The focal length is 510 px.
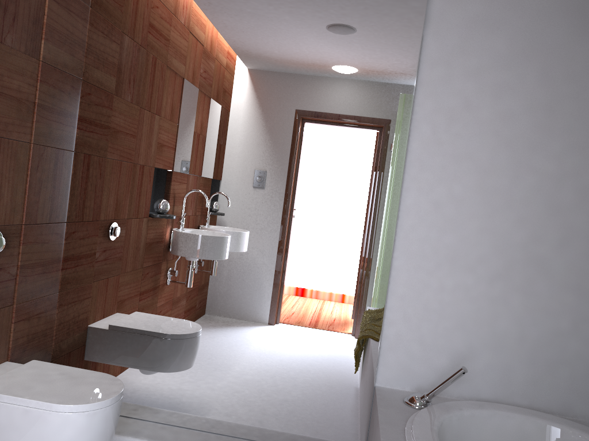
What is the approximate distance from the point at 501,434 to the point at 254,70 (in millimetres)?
1745

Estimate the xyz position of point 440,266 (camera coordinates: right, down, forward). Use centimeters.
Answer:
(60, 19, 210)

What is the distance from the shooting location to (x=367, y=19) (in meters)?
2.09

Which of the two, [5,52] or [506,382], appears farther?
[506,382]

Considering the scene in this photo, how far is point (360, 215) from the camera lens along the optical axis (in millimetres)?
2115

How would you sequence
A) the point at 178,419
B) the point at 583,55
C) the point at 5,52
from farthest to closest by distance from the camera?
the point at 178,419, the point at 583,55, the point at 5,52

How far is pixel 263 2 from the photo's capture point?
7.03 feet

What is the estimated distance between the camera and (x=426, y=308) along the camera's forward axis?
83.2 inches

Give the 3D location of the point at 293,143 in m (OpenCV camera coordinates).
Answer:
(-0.01, -0.32, 2.14)

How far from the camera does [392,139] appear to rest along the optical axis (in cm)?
209

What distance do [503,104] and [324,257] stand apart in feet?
3.14

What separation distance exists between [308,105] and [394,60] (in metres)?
0.39

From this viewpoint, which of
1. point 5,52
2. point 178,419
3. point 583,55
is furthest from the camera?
point 178,419

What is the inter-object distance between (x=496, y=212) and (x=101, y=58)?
5.92ft

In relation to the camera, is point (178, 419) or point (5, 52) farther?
point (178, 419)

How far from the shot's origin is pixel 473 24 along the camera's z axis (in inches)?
81.1

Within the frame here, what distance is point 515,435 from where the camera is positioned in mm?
1927

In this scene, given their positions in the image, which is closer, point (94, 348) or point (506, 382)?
point (506, 382)

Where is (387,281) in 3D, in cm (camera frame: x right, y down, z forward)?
(38, 25, 211)

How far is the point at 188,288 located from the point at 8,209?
763mm

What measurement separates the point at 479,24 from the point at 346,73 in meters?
0.56

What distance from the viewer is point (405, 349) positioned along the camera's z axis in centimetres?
213

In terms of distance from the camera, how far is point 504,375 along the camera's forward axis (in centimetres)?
208
